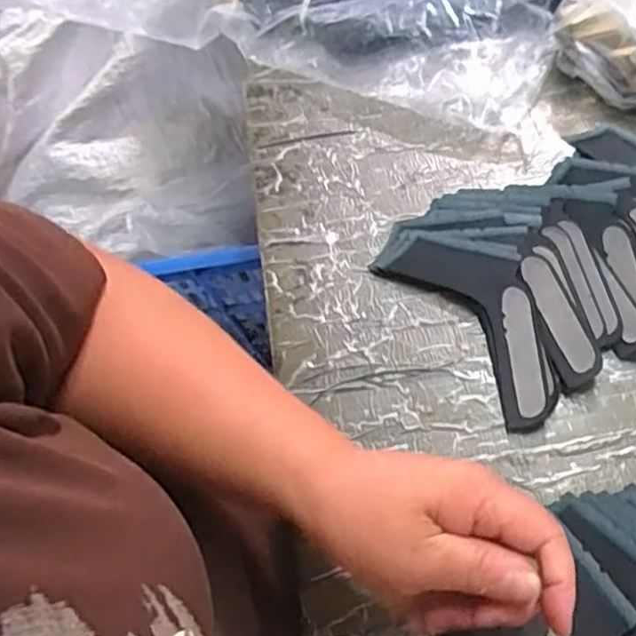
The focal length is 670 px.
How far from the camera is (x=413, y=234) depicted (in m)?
0.459

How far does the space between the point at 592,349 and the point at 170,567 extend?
0.846ft

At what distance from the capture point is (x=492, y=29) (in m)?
0.483

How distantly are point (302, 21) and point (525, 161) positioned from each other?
206 mm

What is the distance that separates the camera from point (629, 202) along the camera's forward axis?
424 mm

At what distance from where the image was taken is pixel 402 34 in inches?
19.52

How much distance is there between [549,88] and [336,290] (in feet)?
0.790

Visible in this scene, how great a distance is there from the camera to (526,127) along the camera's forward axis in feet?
1.613

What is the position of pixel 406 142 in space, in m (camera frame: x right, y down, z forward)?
(0.073, -0.136, 0.514)

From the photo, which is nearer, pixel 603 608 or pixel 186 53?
pixel 603 608

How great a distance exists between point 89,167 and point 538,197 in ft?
1.754

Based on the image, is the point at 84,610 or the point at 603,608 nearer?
the point at 84,610

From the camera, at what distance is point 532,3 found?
1.673ft

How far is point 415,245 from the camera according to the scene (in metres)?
0.458

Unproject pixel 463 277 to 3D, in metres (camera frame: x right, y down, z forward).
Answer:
(0.101, -0.028, 0.441)

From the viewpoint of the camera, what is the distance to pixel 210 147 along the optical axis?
0.831 meters

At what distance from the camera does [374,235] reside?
48.2 cm

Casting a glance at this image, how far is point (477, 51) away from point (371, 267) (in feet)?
0.701

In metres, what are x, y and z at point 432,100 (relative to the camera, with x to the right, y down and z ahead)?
(0.093, -0.171, 0.517)

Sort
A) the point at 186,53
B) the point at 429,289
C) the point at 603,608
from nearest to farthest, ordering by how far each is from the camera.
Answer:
the point at 603,608, the point at 429,289, the point at 186,53

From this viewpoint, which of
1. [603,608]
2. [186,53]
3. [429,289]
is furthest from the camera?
[186,53]
